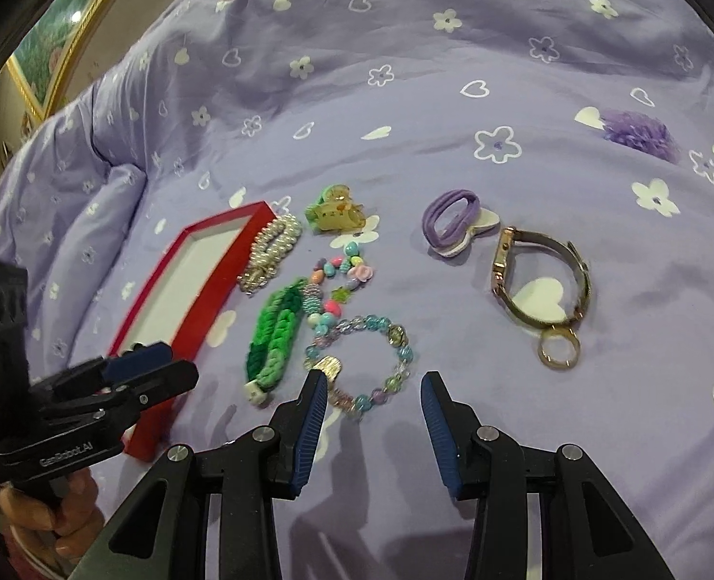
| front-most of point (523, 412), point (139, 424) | point (523, 412) |
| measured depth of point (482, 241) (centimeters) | 17.7 |
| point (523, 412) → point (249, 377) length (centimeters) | 16.2 |
